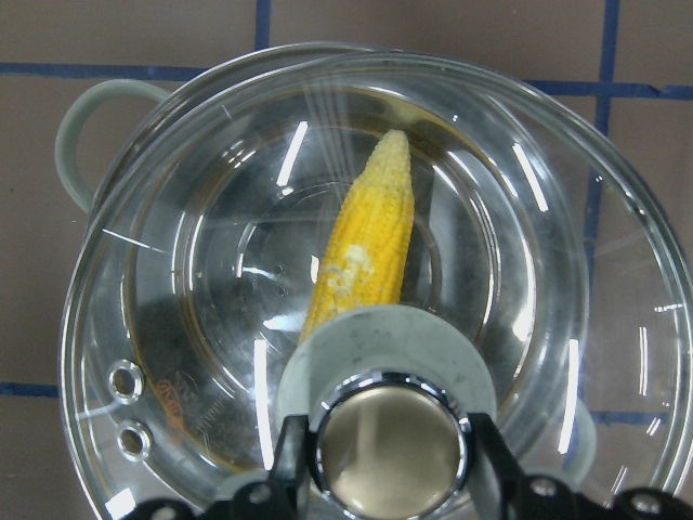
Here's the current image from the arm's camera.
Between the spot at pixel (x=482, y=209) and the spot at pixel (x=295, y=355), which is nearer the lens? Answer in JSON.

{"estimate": "spot at pixel (x=295, y=355)"}

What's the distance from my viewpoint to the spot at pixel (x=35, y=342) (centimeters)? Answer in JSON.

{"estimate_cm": 38.1}

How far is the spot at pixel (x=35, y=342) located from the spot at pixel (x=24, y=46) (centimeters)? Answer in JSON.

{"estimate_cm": 21.8}

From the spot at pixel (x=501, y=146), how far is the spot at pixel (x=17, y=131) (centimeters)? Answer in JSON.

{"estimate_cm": 34.4}

